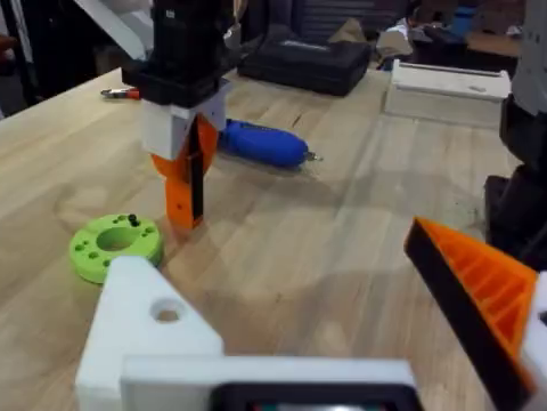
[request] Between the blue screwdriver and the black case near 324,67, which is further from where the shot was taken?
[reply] the black case
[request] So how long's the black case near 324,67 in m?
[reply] 0.218 m
